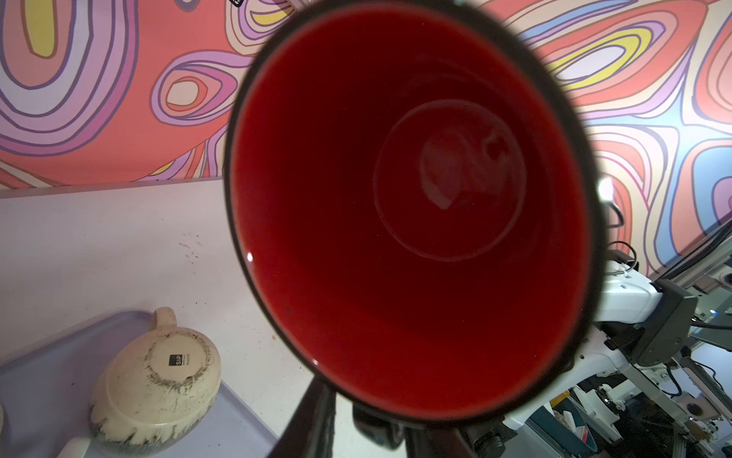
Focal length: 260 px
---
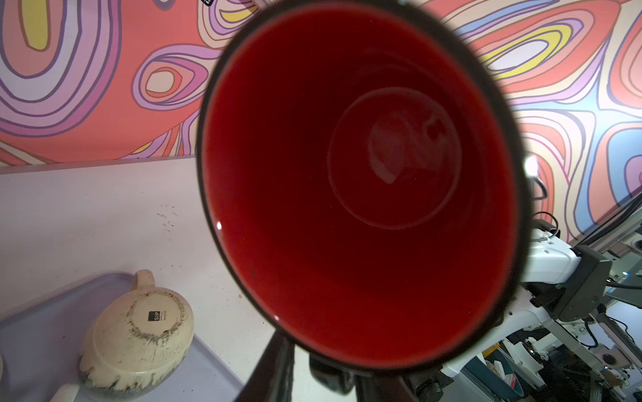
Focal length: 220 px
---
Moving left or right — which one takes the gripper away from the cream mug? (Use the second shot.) Right
